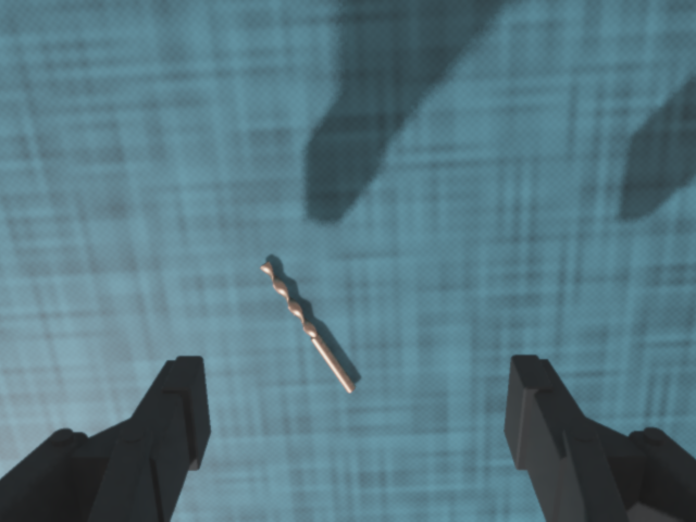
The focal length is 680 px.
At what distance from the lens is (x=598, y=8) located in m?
0.184

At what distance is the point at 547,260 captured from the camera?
0.696 feet

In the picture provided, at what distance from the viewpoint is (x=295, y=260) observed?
213 millimetres

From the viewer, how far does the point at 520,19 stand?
18.5 cm

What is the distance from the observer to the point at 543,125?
0.644ft

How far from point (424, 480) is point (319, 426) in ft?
0.145

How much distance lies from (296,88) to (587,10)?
0.271ft

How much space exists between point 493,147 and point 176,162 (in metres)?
0.093

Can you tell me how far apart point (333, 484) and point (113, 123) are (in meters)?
0.145

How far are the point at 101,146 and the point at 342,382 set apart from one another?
105 mm

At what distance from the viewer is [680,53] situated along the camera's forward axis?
0.618 ft

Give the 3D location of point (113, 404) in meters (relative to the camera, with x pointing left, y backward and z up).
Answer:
(0.081, -0.233, -0.049)

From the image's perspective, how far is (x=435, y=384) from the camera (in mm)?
230

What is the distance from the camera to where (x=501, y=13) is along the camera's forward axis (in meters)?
0.185

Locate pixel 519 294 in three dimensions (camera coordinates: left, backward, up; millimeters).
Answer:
(-55, -217, -11)

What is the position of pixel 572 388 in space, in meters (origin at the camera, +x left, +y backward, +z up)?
(-0.076, -0.230, -0.043)

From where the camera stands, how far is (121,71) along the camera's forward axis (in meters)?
0.191
